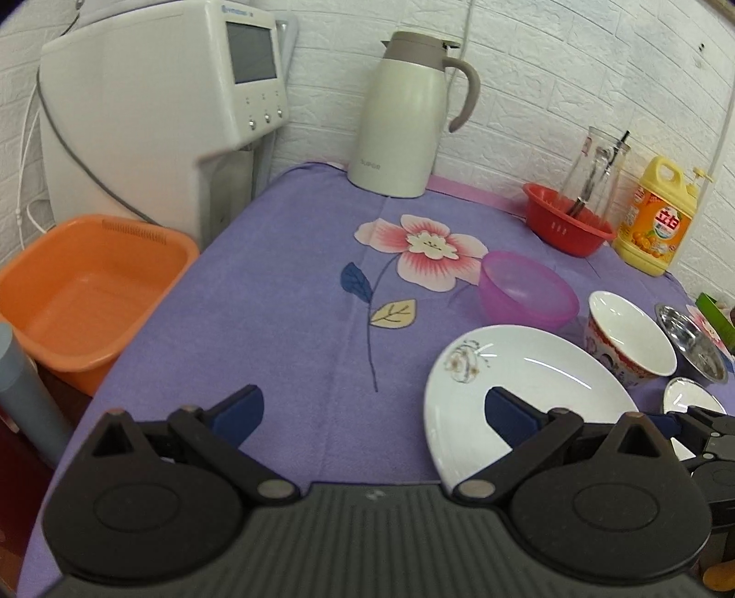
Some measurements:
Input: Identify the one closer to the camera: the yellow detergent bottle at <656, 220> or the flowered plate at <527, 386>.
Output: the flowered plate
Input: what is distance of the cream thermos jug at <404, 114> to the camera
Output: about 41.9 centimetres
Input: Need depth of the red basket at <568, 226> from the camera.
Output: about 44.8 centimetres
